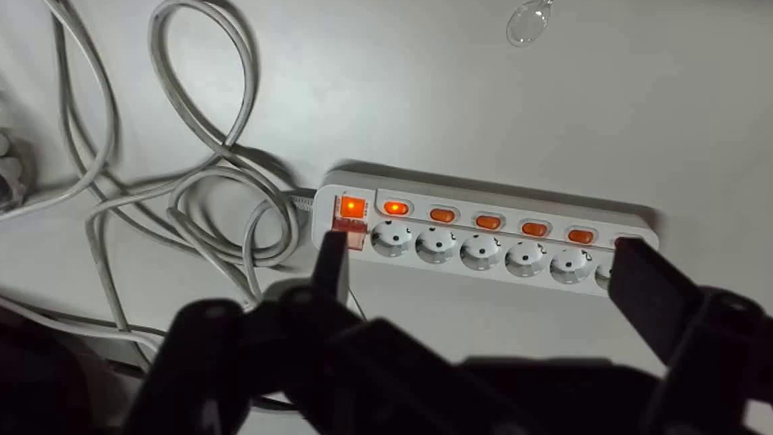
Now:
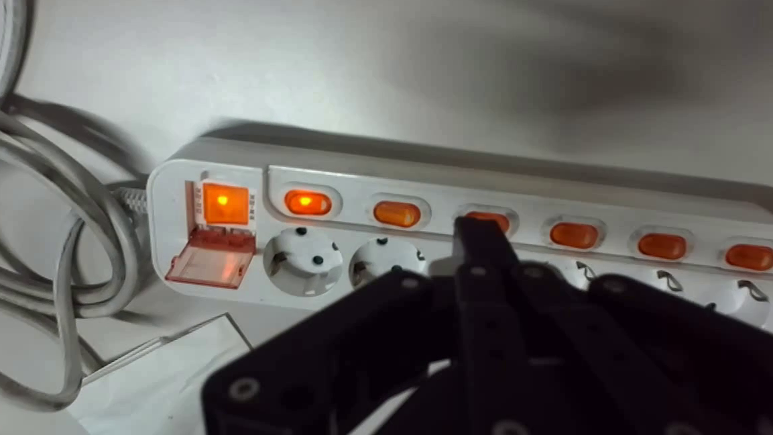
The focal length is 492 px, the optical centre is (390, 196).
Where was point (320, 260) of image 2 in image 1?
[397, 238]
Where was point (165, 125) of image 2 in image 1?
[315, 162]
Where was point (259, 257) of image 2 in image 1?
[368, 235]
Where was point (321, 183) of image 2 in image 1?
[403, 198]
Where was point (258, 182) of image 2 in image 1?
[372, 197]
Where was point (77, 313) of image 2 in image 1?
[254, 264]
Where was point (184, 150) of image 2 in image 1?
[331, 178]
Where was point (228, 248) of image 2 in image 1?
[353, 229]
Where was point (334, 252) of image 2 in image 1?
[407, 233]
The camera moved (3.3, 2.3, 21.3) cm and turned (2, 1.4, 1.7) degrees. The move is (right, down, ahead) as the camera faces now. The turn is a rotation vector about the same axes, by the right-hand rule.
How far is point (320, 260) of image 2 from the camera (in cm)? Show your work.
Same point in image 1: (397, 238)
Lens distortion: small
With the camera's turn undone = (397, 238) rotated by (-2, -1.4, -1.7) degrees = (386, 255)
Parallax in x = 386 - 320 = 66 px
Pixels from centre = 386 - 390 = -4 px
Depth = (focal length * move right - pixels from centre * move ahead) / parallax = (492 * 3.3 - (-4) * 21.3) / 66 = (1623.6 - (-85.2)) / 66 = 1708.8 / 66 = 25.9 cm
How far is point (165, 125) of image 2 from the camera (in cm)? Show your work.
Same point in image 1: (315, 162)
Lens distortion: small
With the camera's turn undone = (315, 162) rotated by (-2, -1.4, -1.7) degrees = (302, 182)
Parallax in x = 302 - 165 = 137 px
Pixels from centre = 302 - 390 = -88 px
Depth = (focal length * move right - pixels from centre * move ahead) / parallax = (492 * 3.3 - (-88) * 21.3) / 137 = (1623.6 - (-1874.4)) / 137 = 3498 / 137 = 25.5 cm
